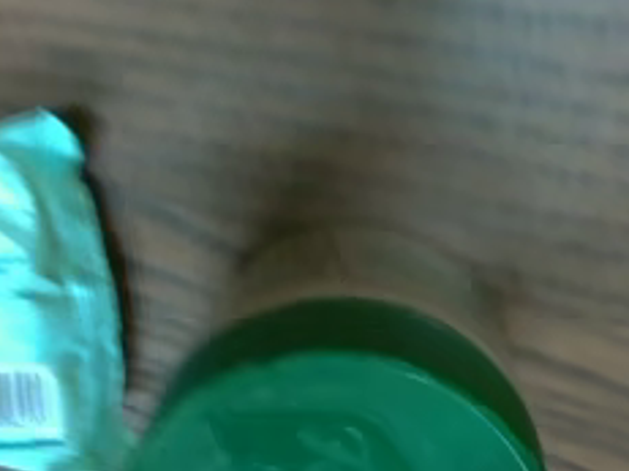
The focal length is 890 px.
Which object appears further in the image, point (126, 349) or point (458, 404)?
point (126, 349)

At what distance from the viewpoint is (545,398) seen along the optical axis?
8.06 inches

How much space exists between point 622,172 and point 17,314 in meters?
0.133

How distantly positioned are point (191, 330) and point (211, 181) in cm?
3.6

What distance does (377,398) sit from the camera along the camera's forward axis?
118mm

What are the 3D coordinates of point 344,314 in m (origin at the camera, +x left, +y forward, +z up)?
(-0.004, 0.128, -0.012)

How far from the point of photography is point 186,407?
0.393 ft

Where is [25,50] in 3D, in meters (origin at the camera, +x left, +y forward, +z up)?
(0.064, 0.196, 0.041)

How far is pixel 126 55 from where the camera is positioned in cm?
19.5

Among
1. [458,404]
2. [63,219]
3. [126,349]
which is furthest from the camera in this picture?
[126,349]

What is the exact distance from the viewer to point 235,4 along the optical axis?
0.191m

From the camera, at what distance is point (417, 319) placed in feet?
0.436

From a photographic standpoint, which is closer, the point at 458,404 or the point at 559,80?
the point at 458,404

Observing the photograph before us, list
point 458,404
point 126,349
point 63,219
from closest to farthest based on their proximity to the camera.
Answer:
point 458,404 → point 63,219 → point 126,349

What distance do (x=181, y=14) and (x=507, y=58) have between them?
0.070m

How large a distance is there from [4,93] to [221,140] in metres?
0.051

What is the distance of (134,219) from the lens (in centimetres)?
20.3

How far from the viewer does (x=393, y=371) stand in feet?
0.383

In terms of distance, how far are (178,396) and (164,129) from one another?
0.296ft

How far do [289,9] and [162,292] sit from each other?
2.77 inches

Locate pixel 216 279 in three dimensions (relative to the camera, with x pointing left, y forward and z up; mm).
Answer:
(23, 204, -10)

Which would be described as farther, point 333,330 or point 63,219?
point 63,219

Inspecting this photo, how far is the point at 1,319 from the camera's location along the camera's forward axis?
0.605ft
